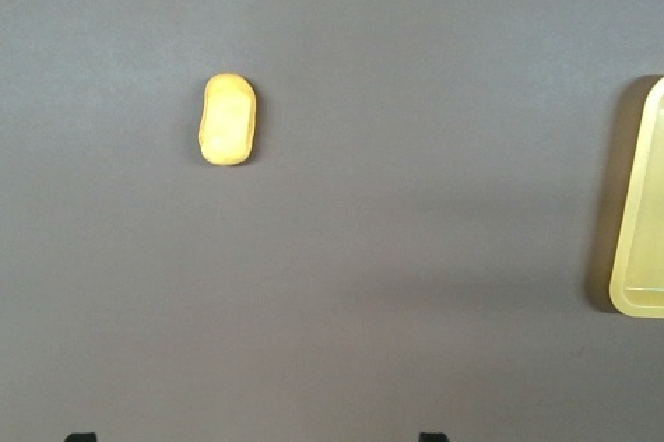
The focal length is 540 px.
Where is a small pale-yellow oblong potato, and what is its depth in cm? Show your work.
Location: (229, 101)
Endpoints: (221, 163), (235, 75)
Apparent size = √((235 - 221)² + (163 - 75)²) = 89 px
Actual size ≈ 9.0 cm
Depth = focal length · actual size / apparent size = 540 · 9.0 / 89 = 54.6 cm
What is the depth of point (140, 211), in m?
0.621
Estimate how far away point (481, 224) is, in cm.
60.7
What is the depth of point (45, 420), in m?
0.690
